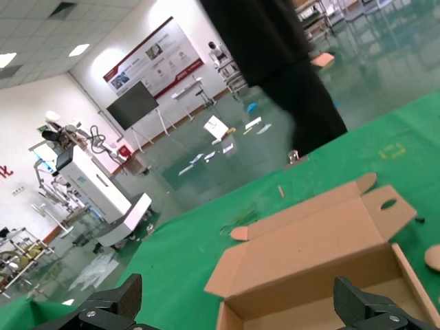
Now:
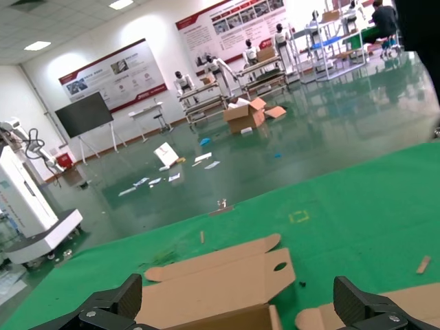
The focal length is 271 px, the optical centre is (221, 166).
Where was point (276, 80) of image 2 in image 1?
[317, 26]
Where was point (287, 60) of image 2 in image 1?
[326, 0]
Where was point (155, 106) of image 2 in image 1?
[195, 83]
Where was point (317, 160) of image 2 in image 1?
[381, 101]
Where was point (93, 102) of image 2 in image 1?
[137, 91]
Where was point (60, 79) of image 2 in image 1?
[104, 77]
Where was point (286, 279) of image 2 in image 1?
[403, 215]
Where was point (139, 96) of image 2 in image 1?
[178, 77]
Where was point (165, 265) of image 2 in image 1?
[249, 224]
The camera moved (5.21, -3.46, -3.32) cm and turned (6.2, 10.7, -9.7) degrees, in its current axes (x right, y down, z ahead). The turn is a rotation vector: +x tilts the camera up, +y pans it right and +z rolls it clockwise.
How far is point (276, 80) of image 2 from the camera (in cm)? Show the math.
Same point in image 1: (317, 26)
Lens distortion: small
Corrected for the turn = (317, 26) rotated by (-6.2, -10.7, 9.7) degrees = (278, 79)
Shift in x = 278 - 276 = 2 px, too small to triangulate
Depth by eye ≈ 689.8 cm
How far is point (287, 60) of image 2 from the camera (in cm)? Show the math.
Same point in image 1: (326, 0)
Lens distortion: small
Corrected for the turn = (326, 0) rotated by (-6.2, -10.7, 9.7) degrees = (288, 59)
Shift in x = 288 - 287 = 1 px, too small to triangulate
Depth by eye ≈ 687.6 cm
